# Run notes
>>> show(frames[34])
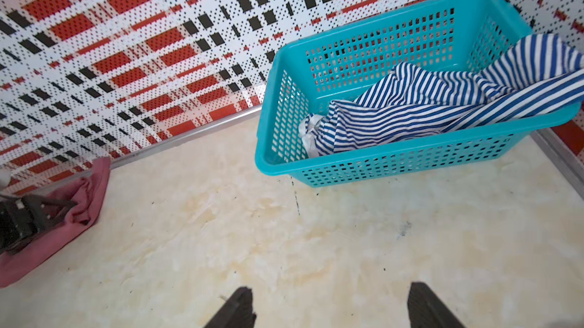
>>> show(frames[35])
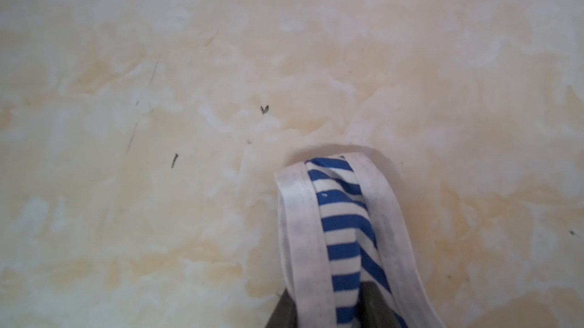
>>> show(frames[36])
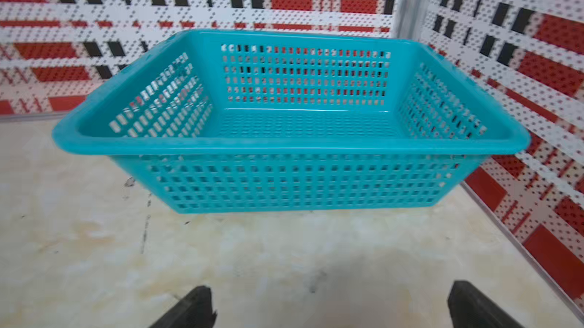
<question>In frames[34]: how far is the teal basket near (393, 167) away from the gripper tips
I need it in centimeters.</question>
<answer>25.8</answer>
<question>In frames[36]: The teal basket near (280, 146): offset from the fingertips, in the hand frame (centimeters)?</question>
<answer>left 3.4, then up 2.1, then forward 10.0</answer>
